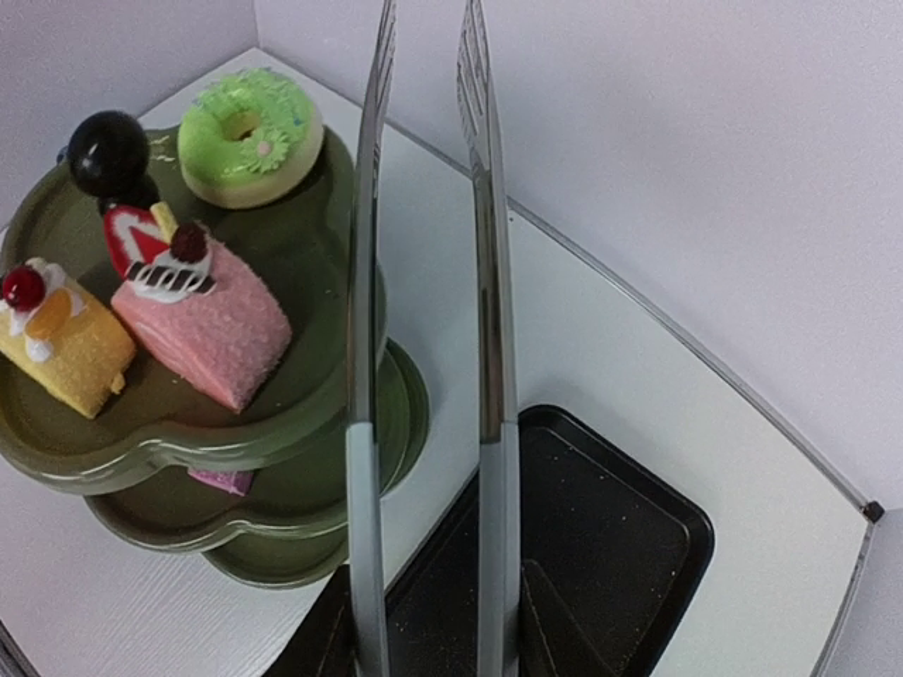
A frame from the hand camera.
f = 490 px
Which way should the gripper move sideways to bump into the green iced doughnut, right or left, from the camera's view?
A. right B. left
Answer: B
Would a gripper starting at the left edge of the image have less or more risk of hitting the green iced doughnut than one at the right edge?
A. less B. more
Answer: B
